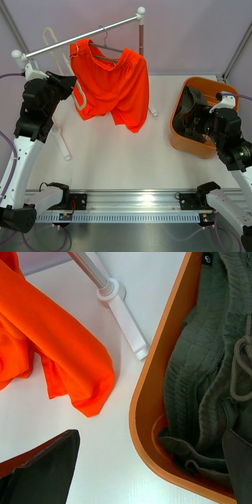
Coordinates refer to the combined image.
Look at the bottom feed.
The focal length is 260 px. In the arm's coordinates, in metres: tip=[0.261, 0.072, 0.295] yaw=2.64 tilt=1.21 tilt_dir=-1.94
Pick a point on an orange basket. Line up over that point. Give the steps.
Orange basket: pixel (144, 406)
Where the gripper would land: (195, 457)
Offset right in the image ~ -0.055 m
Offset up in the image ~ 0.061 m
Image right, in the arm's axes = (cos(yaw), sin(yaw)) = (cos(2.64), sin(2.64)) = (-0.877, 0.481)
Image up, in the arm's axes = (-sin(yaw), cos(yaw)) = (-0.481, -0.877)
Move = offset right * image right + offset up * image up = -0.055 * (-0.877, 0.481) + 0.061 * (-0.481, -0.877) = (0.019, -0.080) m
Target = tip + move = (0.261, 0.072) + (0.019, -0.080) = (0.280, -0.008) m
Length of the move = sqrt(0.019**2 + (-0.080)**2) = 0.082 m
Lined up before the move (within 0.02 m)? 0.082 >= 0.02, so no
